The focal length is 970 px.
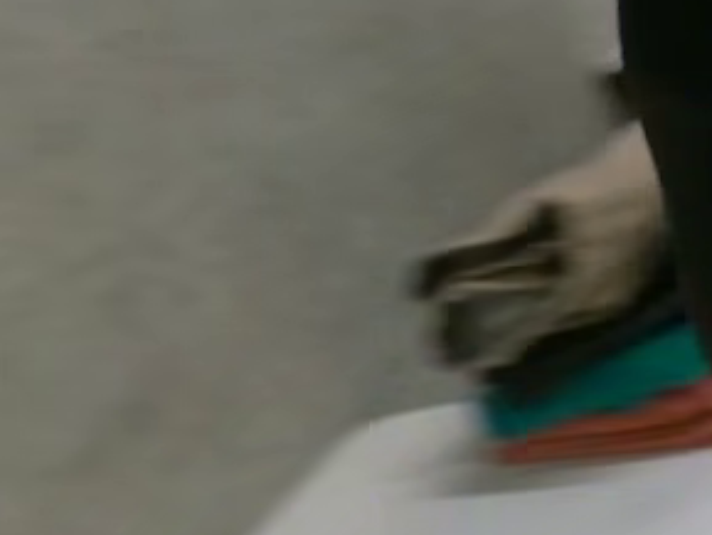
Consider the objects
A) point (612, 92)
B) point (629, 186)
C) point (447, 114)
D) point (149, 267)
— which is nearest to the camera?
point (629, 186)

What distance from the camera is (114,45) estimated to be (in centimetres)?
92.2

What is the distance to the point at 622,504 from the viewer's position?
25.55 inches

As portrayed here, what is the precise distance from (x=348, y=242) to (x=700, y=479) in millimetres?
560

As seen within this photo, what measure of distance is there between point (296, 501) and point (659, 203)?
46.6 cm

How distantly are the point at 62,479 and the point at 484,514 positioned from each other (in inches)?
13.00

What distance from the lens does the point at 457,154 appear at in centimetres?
135.9

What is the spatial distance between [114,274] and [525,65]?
0.934m

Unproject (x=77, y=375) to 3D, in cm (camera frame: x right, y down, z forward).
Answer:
(-23.5, 9.2, 79.2)

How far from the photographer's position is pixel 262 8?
1.113 metres

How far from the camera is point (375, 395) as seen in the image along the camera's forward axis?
3.571 feet

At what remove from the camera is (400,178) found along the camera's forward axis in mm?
1238

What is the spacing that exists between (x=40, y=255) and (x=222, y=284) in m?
0.207

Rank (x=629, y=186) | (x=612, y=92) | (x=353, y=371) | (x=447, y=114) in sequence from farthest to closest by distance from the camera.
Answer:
(x=612, y=92) > (x=447, y=114) > (x=353, y=371) > (x=629, y=186)

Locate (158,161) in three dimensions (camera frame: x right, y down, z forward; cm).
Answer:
(-19.2, -10.3, 92.8)

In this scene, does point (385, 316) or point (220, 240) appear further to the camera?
point (385, 316)

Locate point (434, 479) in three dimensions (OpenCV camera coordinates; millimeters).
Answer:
(64, 177, 815)

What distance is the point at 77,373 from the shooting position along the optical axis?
2.601 ft

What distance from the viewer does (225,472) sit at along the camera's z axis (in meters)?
0.888

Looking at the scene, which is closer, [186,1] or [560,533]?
[560,533]

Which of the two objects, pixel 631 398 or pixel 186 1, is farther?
pixel 186 1

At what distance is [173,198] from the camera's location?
93.0 centimetres

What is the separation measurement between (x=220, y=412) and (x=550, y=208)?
409mm
